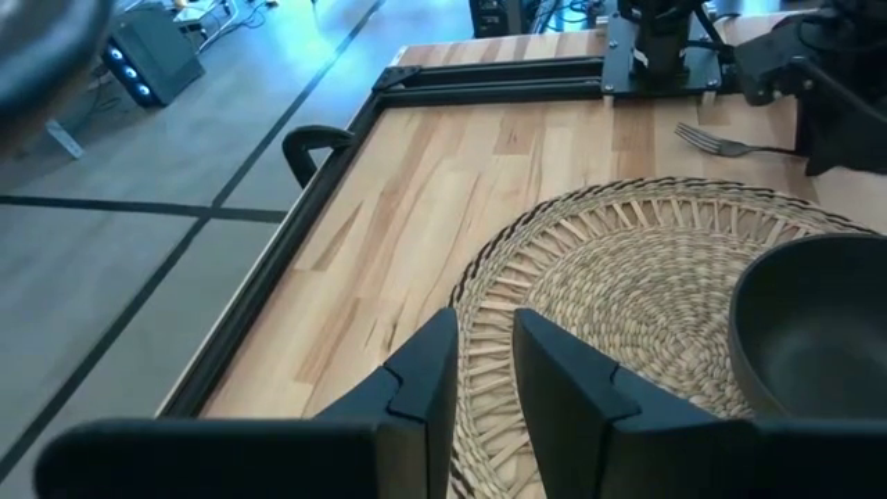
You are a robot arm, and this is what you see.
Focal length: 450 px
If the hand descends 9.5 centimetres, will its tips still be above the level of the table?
Yes
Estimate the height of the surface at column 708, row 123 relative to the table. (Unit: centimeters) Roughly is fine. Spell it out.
Zero centimetres
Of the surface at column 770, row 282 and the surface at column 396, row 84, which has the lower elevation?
The surface at column 396, row 84
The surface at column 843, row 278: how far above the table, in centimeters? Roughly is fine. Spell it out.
Six centimetres
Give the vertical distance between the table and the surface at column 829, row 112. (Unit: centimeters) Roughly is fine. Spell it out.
Eight centimetres
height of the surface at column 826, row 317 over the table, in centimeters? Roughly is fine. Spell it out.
Four centimetres
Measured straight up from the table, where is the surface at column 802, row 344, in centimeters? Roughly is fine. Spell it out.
Three centimetres
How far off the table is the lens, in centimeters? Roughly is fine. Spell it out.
Thirty-three centimetres
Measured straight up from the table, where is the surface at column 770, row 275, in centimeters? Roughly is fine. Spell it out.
Seven centimetres
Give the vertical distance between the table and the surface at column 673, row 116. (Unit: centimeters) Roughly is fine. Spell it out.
Zero centimetres
